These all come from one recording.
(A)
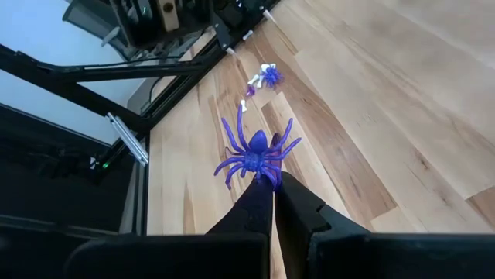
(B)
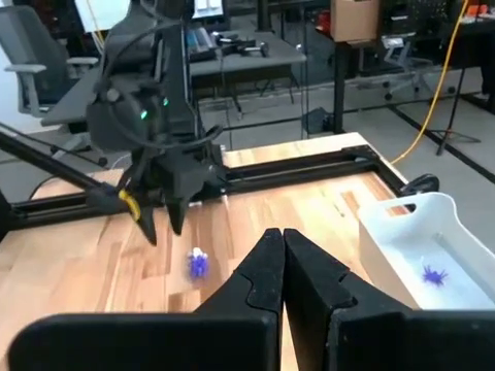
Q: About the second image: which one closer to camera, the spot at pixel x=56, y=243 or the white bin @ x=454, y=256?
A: white bin @ x=454, y=256
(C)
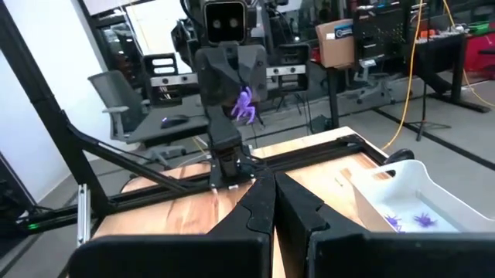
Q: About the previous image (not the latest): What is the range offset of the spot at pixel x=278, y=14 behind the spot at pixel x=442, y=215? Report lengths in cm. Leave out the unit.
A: 279.6
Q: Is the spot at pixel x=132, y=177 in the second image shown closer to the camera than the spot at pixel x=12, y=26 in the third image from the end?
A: Yes
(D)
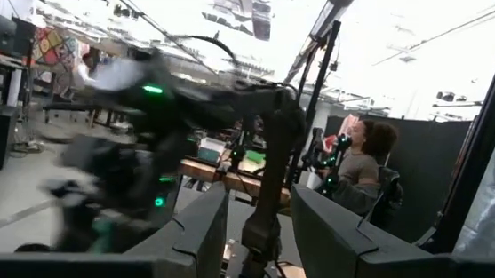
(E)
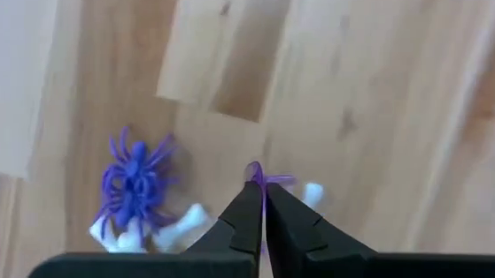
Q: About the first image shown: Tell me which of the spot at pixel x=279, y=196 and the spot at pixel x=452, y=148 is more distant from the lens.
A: spot at pixel x=452, y=148
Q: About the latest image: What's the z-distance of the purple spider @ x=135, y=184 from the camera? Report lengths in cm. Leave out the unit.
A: 10.9
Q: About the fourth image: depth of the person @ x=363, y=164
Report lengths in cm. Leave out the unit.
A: 192.2
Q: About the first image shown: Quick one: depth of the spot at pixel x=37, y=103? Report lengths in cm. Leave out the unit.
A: 232.5
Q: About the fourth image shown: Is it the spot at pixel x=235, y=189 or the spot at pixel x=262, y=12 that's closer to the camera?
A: spot at pixel x=235, y=189
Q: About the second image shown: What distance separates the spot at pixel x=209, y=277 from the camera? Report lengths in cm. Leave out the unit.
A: 48.9
